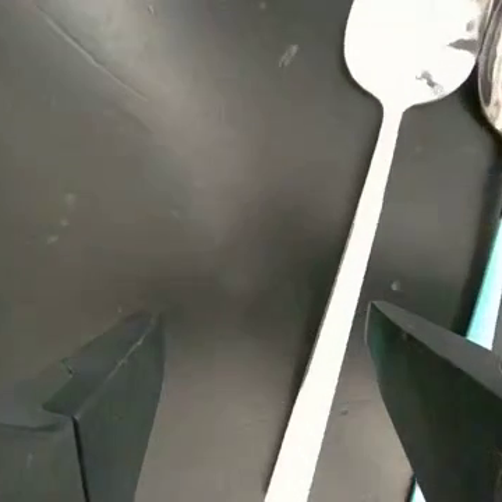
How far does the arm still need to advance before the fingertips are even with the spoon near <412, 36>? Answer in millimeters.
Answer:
About 48 millimeters, forward only.
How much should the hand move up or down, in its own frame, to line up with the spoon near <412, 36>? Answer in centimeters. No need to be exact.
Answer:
Move the gripper 7 centimeters up.
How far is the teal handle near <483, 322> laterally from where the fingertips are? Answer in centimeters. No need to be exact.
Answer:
Around 6 centimeters to the right.
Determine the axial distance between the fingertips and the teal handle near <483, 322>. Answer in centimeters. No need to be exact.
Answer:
Estimated 2 centimeters.
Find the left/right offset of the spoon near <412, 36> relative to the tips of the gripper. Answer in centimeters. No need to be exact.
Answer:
Should be 4 centimeters to the right.
